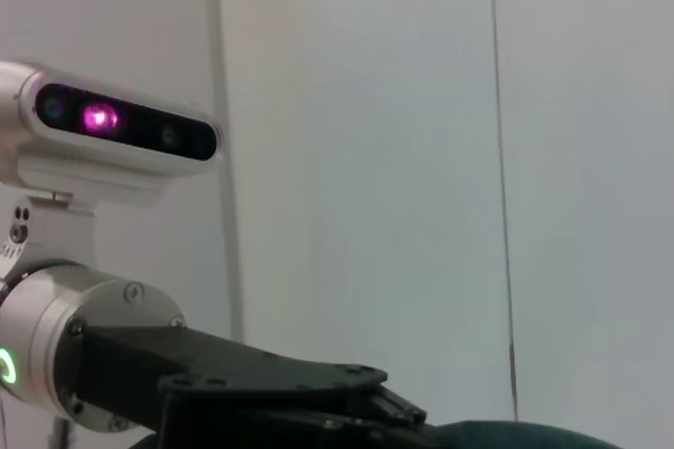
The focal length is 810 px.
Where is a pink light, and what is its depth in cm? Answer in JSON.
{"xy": [99, 116], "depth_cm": 31.6}
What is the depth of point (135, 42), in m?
1.221
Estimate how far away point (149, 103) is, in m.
0.331
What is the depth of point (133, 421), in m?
0.276
